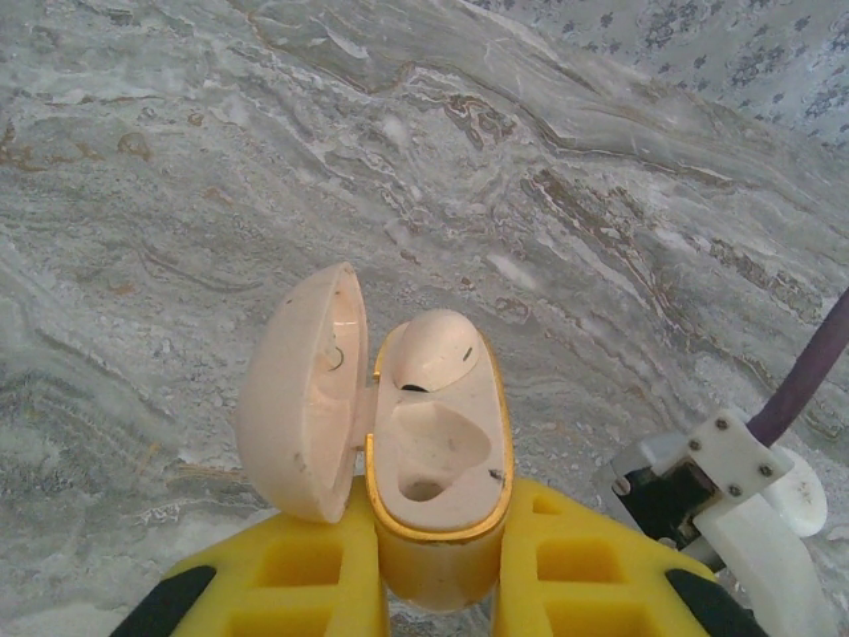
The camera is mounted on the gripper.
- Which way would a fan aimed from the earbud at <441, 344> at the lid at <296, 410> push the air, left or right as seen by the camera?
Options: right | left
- left
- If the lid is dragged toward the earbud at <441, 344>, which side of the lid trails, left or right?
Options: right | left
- left
